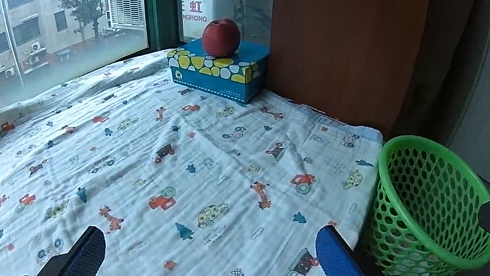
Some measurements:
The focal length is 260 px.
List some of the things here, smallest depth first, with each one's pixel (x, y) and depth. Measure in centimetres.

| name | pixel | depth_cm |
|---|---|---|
| blue cardboard box | [239, 77] | 51.0 |
| red apple | [221, 38] | 51.3 |

